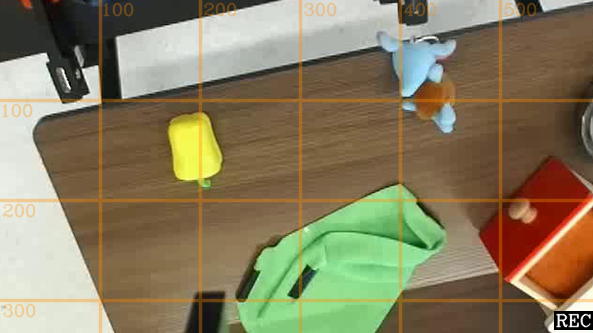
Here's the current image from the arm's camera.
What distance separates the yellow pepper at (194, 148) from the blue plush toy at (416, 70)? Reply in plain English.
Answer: About 215 mm apart.
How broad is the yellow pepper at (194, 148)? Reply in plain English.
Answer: My estimate is 47 mm.
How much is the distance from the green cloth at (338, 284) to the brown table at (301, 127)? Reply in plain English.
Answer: 197 mm or so.
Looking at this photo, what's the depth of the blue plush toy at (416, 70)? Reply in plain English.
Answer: 613 mm.
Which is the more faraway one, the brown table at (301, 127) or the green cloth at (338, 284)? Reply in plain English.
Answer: the green cloth
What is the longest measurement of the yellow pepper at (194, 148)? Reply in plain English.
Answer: Estimated 70 mm.
